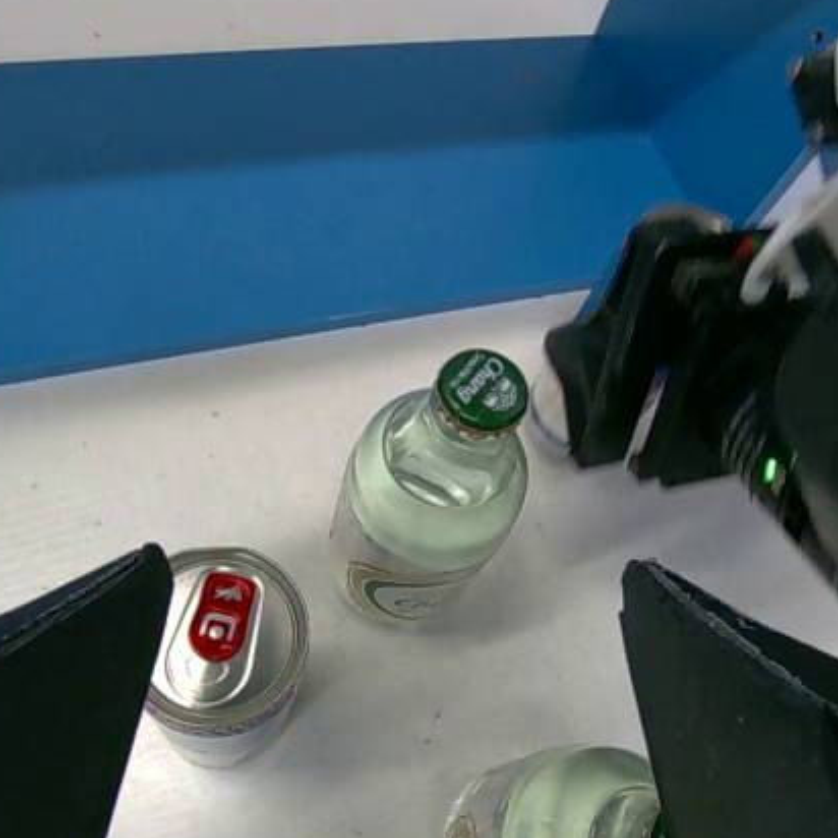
Horizontal alignment with the green cap located at (483, 393) requires moving which way, left or right? Use a full sentence.
In the photo, the green cap located at (483, 393) is found to the right of the gripper.

In this image, is the can located at (234, 645) less than 0.05 m from the tips of the fingers? True or false?
False

find the forward offset of the green cap located at (483, 393) from the fingertips along the approach axis
Use a full sentence.
The along-axis distance from the fingertips to the green cap located at (483, 393) works out to 0.083 m.

